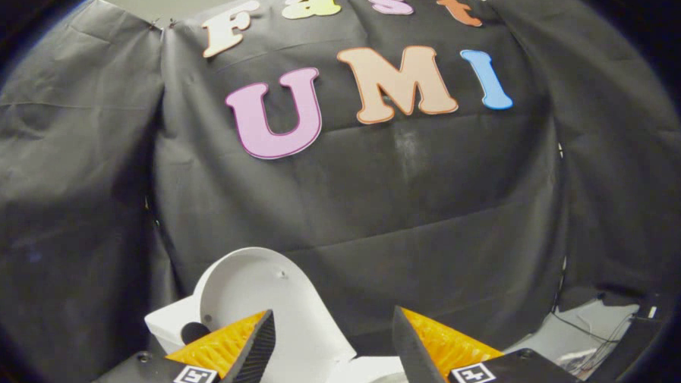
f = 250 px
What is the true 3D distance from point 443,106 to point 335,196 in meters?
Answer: Roughly 0.481 m in a straight line.
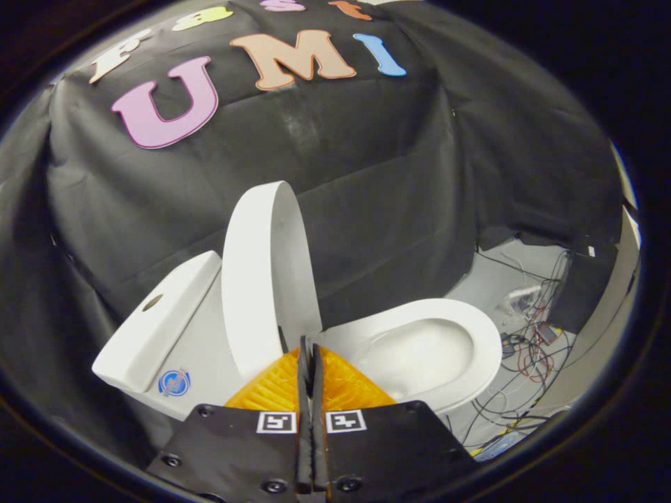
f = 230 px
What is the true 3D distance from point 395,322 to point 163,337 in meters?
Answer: Roughly 0.422 m in a straight line.
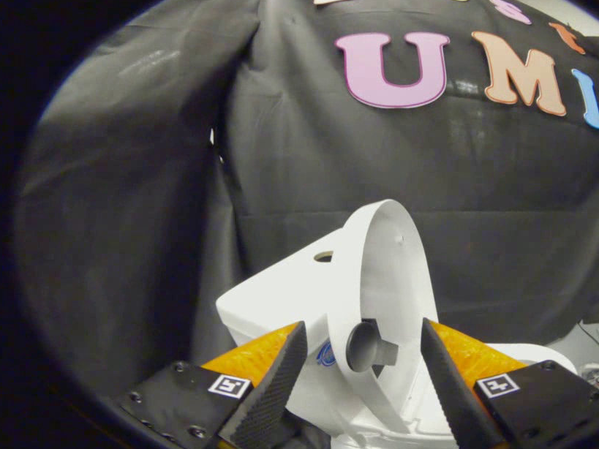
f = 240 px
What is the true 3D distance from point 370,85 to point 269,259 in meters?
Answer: Roughly 0.621 m in a straight line.
